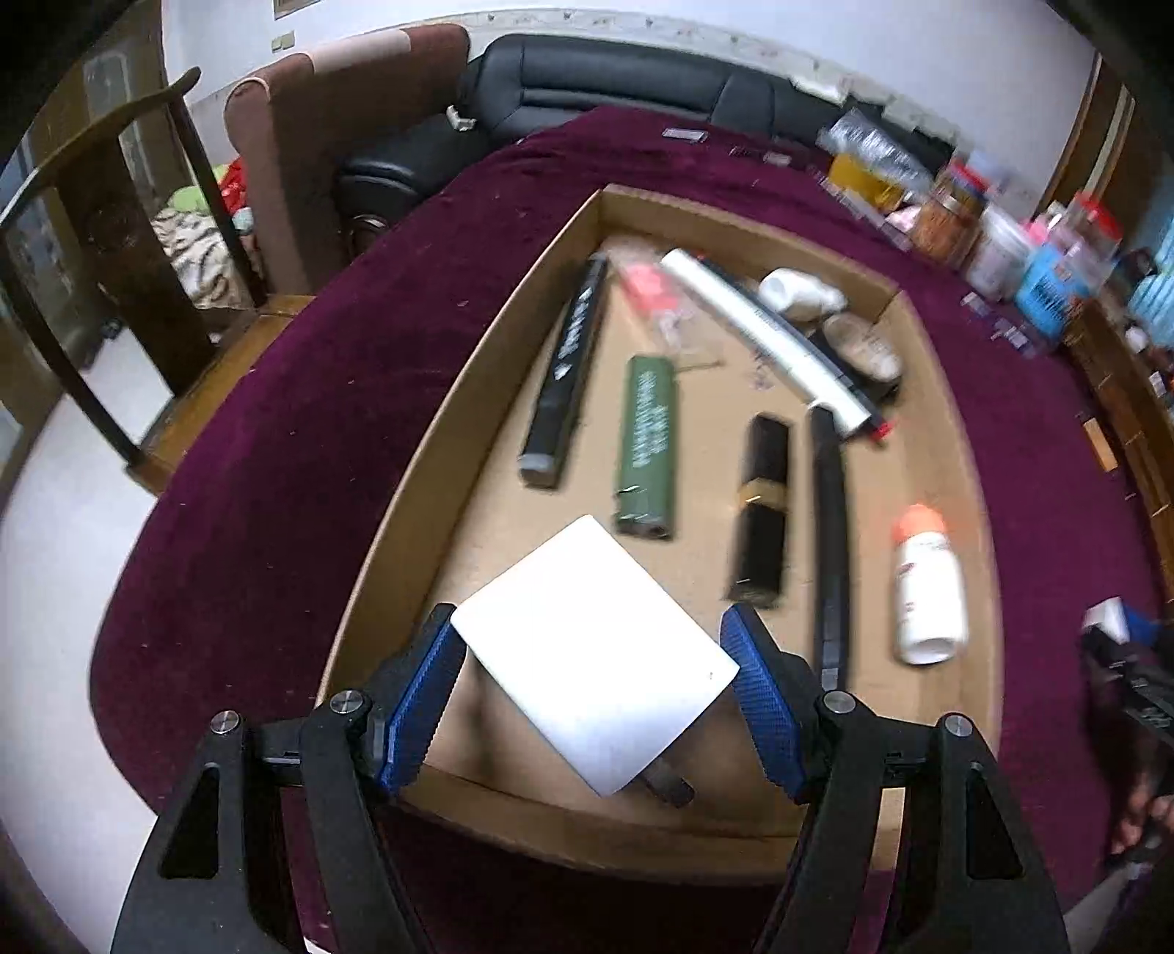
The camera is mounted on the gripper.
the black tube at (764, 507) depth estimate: 14.6 cm.
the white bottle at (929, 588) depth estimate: 12.8 cm.
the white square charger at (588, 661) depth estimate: 10.2 cm.
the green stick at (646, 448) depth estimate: 15.8 cm.
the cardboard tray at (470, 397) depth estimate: 14.5 cm.
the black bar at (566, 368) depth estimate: 17.3 cm.
